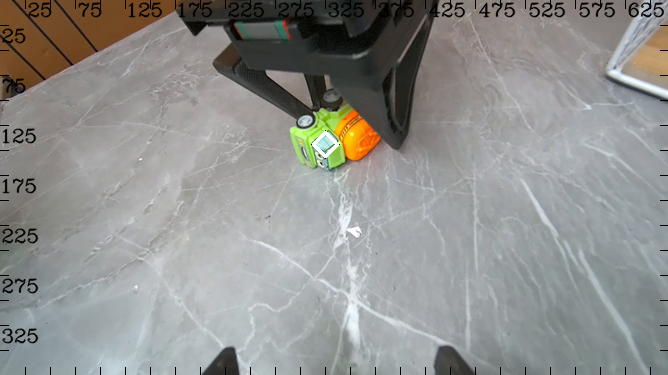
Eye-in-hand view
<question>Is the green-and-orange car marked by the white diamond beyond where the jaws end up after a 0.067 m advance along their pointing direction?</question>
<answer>Yes</answer>
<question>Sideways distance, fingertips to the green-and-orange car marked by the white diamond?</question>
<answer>Should be 0.004 m left.</answer>
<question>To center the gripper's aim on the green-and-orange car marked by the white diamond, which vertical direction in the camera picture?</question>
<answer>I'd say up.</answer>
